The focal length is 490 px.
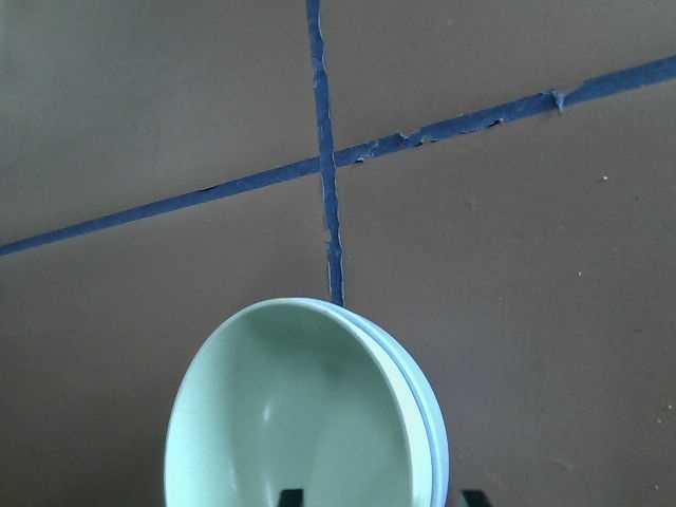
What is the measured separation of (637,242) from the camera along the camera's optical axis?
0.691ft

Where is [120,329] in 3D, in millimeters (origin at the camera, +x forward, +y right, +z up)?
(366, -163, -58)

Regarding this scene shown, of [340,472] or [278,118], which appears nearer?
[340,472]

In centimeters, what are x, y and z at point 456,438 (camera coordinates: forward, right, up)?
(23.9, 5.7, -9.1)

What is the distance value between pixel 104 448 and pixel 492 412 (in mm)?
287

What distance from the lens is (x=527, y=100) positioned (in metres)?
0.239

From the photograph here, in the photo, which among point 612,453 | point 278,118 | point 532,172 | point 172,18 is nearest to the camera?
point 612,453

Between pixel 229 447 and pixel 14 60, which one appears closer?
pixel 229 447

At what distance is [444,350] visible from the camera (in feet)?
0.809

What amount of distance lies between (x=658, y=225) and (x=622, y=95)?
0.199 feet

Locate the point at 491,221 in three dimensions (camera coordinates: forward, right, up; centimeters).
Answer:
(24.2, 7.5, 1.5)

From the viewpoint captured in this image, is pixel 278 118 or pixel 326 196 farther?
pixel 278 118

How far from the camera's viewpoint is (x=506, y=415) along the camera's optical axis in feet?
0.752

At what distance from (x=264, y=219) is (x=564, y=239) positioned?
0.175 meters

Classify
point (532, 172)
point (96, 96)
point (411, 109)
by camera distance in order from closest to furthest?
1. point (532, 172)
2. point (411, 109)
3. point (96, 96)

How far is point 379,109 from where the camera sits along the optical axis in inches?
10.95

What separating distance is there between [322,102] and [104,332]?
0.791 ft

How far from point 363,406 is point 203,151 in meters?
0.208

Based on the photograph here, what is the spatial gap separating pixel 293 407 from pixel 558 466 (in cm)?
12.9

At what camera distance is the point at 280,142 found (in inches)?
12.24

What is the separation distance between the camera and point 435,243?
254mm

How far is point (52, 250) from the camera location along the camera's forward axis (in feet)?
1.375

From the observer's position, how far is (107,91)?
405 mm
